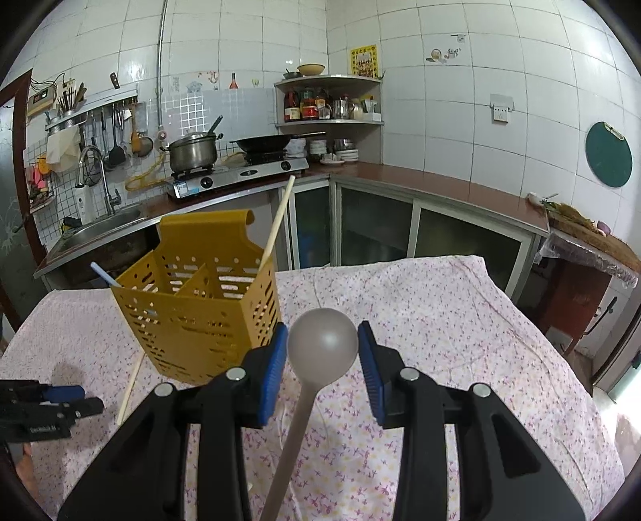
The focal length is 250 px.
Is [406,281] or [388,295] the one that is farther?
[406,281]

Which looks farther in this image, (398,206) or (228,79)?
(228,79)

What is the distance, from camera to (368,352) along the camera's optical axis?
9.3 centimetres

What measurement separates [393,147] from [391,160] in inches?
3.71

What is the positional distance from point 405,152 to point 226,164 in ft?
3.802

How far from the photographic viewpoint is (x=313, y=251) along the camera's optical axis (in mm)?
1449

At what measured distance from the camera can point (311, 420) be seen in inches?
7.64

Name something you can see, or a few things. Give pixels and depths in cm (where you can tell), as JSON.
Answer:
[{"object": "pink flowery cloth", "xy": [441, 329], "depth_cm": 28.5}, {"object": "grey spoon", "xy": [322, 344], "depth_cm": 11.2}, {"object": "blue-tipped stick", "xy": [102, 273]}, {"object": "yellow basket", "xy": [200, 304], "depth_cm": 15.7}, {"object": "stove", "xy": [240, 176], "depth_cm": 103.0}]

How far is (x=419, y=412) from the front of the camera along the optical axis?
54 millimetres

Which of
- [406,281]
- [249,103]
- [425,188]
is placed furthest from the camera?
[249,103]

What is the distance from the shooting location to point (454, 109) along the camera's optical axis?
43.06 inches

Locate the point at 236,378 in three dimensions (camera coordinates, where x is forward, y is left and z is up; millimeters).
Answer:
(70, 27, -37)

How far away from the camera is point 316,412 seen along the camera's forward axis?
20.2cm

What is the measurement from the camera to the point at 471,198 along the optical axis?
0.865 metres

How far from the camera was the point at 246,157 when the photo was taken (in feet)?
4.013

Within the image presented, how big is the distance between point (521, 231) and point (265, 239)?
116.3 cm

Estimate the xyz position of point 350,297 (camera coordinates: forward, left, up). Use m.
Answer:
(0.353, -0.043, -0.050)

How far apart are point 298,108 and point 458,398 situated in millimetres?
1815
